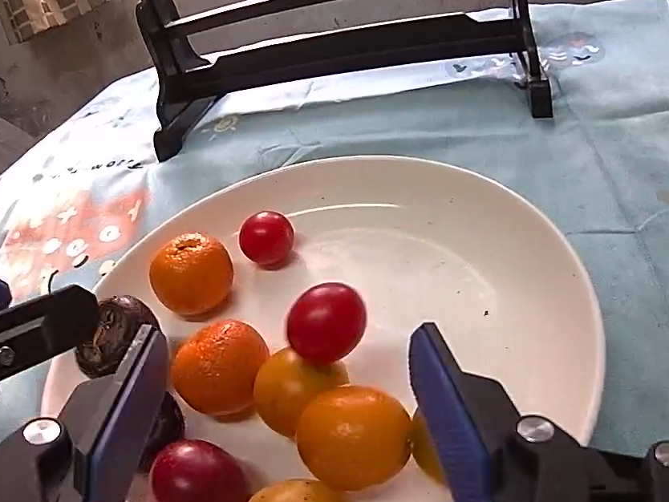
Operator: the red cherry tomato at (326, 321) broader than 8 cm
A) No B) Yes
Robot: A
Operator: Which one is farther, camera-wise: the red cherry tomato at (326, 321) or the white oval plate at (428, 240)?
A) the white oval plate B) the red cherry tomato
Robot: A
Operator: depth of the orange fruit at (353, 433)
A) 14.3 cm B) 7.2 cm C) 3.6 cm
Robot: A
